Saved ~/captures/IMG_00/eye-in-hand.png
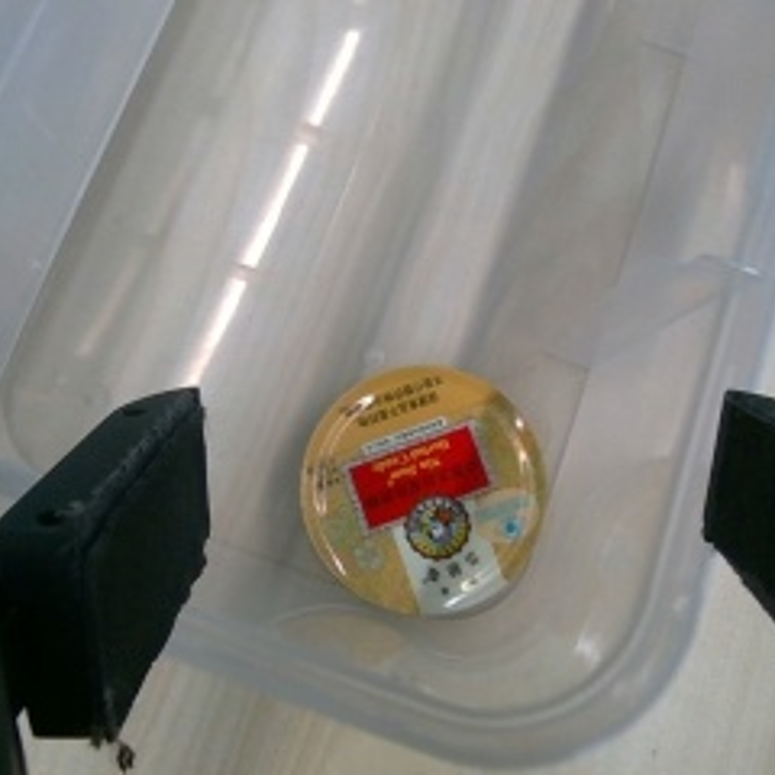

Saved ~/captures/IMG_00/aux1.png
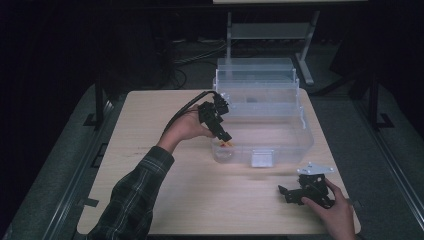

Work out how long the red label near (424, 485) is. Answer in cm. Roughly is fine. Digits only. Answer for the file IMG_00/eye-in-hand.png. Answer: 4
